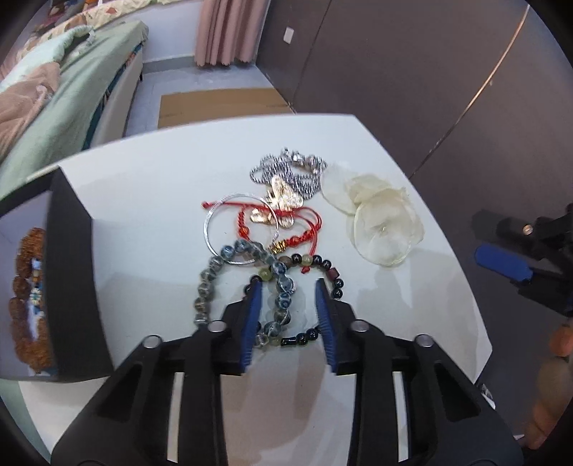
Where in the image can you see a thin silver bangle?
[233,229]

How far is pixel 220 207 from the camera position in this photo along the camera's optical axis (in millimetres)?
158

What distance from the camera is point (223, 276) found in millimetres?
134

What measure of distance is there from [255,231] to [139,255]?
8.5cm

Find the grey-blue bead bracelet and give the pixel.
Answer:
[229,283]

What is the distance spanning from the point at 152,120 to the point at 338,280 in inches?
42.84

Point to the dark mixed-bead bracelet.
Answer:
[337, 284]

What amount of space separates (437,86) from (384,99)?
7.94 inches

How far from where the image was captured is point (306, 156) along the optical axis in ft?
0.684

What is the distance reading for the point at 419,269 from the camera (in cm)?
17.5

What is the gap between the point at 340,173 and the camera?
20.8 cm

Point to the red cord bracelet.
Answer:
[297, 229]

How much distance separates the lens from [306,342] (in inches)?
4.84

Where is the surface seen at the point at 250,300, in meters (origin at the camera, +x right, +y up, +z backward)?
(-0.017, -0.032, -0.097)

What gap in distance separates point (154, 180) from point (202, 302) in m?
0.107

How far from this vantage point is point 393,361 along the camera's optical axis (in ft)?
0.203

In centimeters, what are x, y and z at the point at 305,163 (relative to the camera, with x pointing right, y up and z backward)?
(1.7, 6.2, -19.9)

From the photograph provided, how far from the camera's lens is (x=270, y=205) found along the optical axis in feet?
0.546

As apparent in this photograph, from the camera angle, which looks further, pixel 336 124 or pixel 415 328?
pixel 336 124

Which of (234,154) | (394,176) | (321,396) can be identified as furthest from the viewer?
(394,176)

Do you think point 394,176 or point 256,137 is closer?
point 256,137

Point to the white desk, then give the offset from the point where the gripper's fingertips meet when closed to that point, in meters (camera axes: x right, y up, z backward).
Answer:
[150, 201], offset (-0.103, 0.057, -0.014)

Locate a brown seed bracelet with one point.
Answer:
(25, 298)
